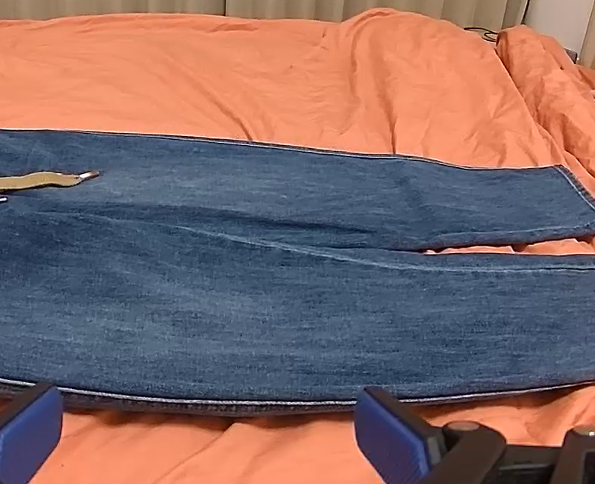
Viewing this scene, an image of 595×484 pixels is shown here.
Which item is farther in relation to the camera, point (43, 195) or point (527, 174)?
point (527, 174)

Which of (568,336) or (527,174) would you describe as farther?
(527,174)

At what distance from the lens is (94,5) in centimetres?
146.0

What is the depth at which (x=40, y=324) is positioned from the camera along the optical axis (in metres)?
0.393

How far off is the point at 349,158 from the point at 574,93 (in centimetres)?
45.6

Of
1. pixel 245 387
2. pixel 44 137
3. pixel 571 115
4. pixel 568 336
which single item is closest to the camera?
pixel 245 387

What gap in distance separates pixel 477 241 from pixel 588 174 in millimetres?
255

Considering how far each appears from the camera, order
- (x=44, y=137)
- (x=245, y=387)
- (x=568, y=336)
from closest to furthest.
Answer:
(x=245, y=387) < (x=568, y=336) < (x=44, y=137)

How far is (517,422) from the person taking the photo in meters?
0.377

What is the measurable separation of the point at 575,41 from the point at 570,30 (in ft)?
0.155

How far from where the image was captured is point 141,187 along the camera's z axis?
58.2cm

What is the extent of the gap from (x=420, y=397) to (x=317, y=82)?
626 mm

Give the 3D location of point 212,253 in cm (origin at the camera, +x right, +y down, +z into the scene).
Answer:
(-7.3, 1.0, 48.5)

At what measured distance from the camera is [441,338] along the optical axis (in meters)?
0.438

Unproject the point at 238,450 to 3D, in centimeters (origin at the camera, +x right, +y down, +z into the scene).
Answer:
(-3.5, 13.0, 33.9)

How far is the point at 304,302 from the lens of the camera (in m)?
0.461

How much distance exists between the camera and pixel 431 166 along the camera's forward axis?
0.697 meters

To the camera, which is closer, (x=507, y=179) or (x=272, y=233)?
(x=272, y=233)

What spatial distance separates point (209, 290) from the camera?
17.94 inches

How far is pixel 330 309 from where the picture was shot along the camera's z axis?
457mm

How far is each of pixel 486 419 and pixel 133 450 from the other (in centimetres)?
24.1

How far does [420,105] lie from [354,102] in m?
0.098

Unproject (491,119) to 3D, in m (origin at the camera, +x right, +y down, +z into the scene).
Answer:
(0.296, -0.183, 0.811)
